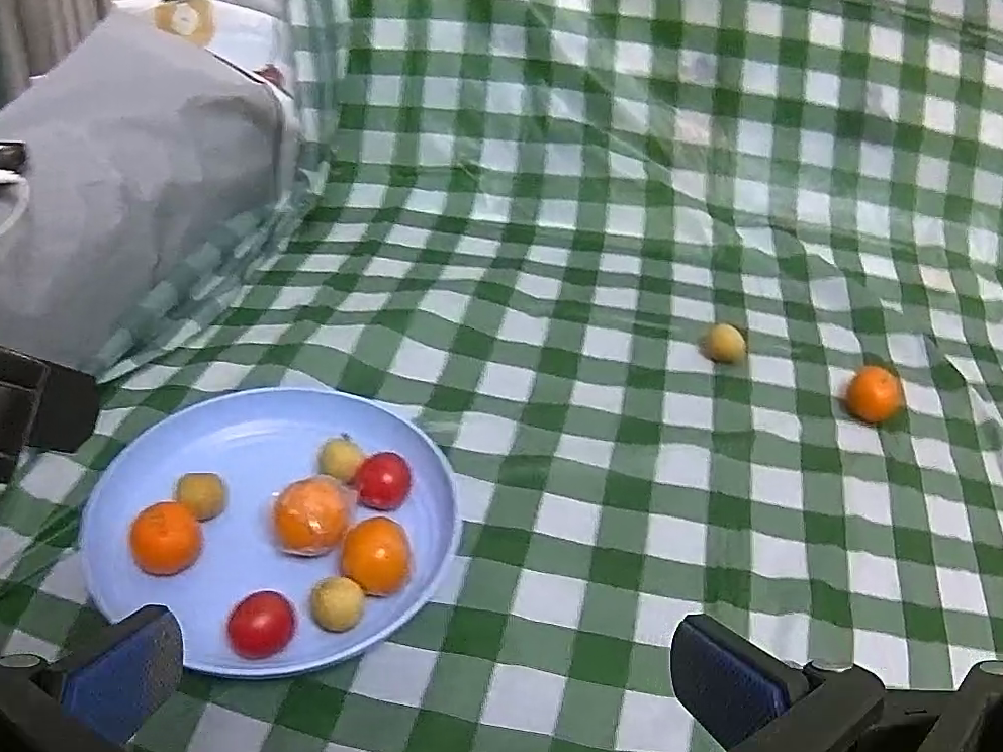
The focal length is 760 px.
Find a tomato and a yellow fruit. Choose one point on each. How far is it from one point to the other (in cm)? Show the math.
Tomato: pixel (262, 621), depth ≈ 32.8 cm
Yellow fruit: pixel (335, 598), depth ≈ 34.2 cm
Difference in the image plane ≈ 3.3 cm
Depth difference = 34.2 − 32.8 = 1.4 cm
Distance = √(difference in the image plane² + depth difference²) = √(3.3² + 1.4²) = 3.6 cm
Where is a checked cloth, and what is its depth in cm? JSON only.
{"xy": [644, 65], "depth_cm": 62.2}
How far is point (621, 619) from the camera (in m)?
0.35
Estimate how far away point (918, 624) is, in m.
0.34
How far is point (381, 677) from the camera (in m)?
0.33
